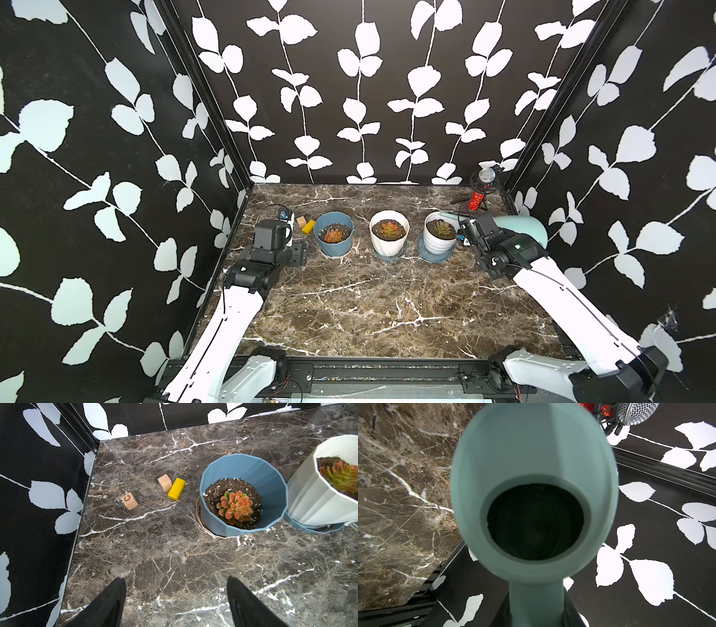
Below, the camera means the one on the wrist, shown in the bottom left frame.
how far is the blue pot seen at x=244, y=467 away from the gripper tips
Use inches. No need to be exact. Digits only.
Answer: 10
